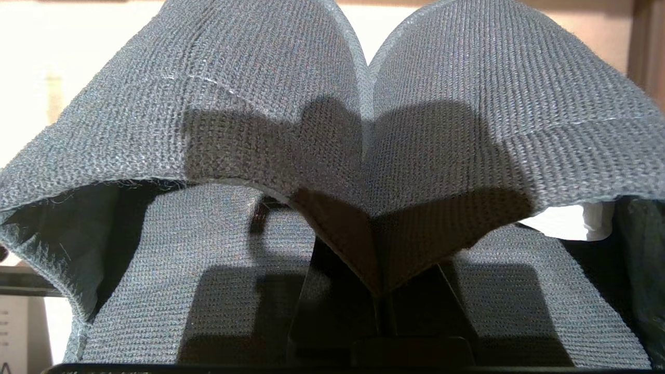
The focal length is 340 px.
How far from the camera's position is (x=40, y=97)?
0.524m

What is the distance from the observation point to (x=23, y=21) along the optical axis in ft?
1.682

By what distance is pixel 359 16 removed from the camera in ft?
1.626

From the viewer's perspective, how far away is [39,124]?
0.524 metres

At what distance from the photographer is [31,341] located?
30.2 centimetres

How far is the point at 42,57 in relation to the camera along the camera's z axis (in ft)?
1.699

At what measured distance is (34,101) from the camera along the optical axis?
52.4 cm

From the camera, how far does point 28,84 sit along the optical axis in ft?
1.712

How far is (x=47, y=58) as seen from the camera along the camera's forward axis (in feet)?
1.699
